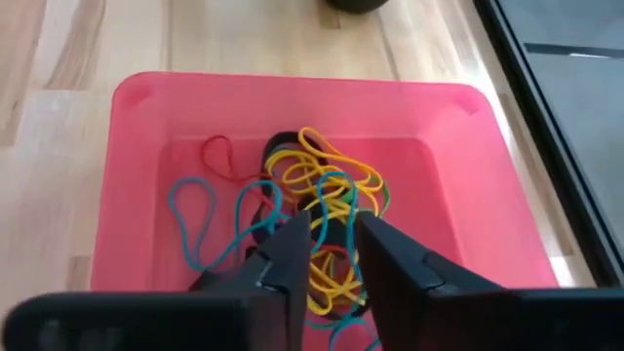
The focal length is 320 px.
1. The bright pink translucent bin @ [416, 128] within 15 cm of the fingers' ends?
No.
